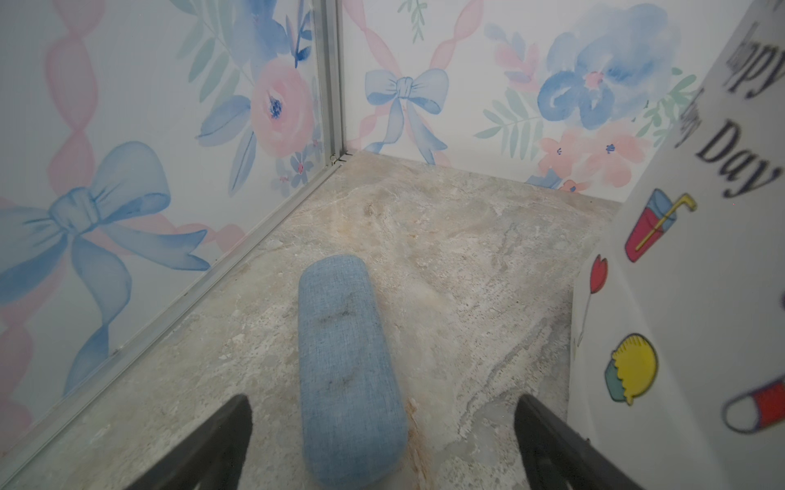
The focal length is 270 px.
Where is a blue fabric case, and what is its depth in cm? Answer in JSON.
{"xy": [348, 372], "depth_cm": 16.4}
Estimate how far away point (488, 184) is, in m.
0.42
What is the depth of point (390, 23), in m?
0.41
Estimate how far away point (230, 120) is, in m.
0.32
